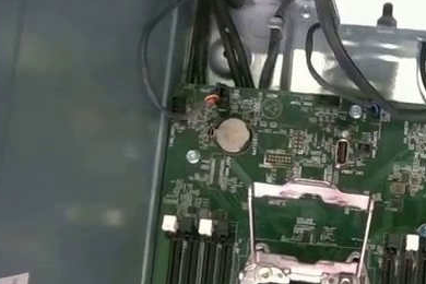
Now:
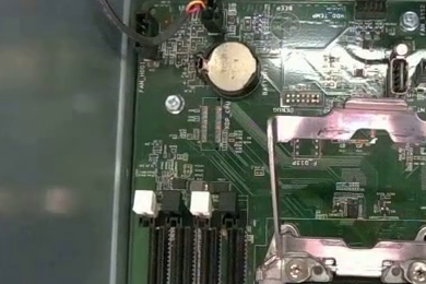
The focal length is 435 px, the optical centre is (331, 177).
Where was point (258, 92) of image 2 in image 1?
[249, 152]
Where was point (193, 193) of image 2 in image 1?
[201, 220]
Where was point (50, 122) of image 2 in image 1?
[119, 175]
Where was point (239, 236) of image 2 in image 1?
[229, 249]
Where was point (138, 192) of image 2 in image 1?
[166, 217]
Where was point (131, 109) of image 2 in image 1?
[163, 157]
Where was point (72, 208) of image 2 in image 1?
[125, 225]
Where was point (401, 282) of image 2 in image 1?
out of view
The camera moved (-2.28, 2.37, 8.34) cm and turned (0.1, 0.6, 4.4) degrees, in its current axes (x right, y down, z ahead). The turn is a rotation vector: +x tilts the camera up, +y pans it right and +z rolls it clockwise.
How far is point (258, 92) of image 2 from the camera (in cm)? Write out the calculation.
In image 1: (249, 152)
Lens distortion: small
Without the rotation = (249, 152) rotated by (-0.1, -0.6, -4.4) degrees = (243, 159)
Parallax in y = 159 − 92 = 67 px
Pixels from centre = 159 − 177 = -18 px
Depth = (focal length × move down − pixels from centre × move ahead) / parallax = (435 × 2.37 − (-18) × 8.34) / 67 = (1030.95 − (-150.12)) / 67 = 1181.07 / 67 = 17.6 cm
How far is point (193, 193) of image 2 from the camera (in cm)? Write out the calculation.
In image 1: (201, 220)
Lens distortion: small
Without the rotation = (201, 220) rotated by (-0.1, -0.6, -4.4) degrees = (200, 231)
Parallax in y = 231 − 193 = 38 px
Pixels from centre = 231 − 177 = 54 px
Depth = (focal length × move down − pixels from centre × move ahead) / parallax = (435 × 2.37 − 54 × 8.34) / 38 = (1030.95 − 450.36) / 38 = 580.59 / 38 = 15.3 cm
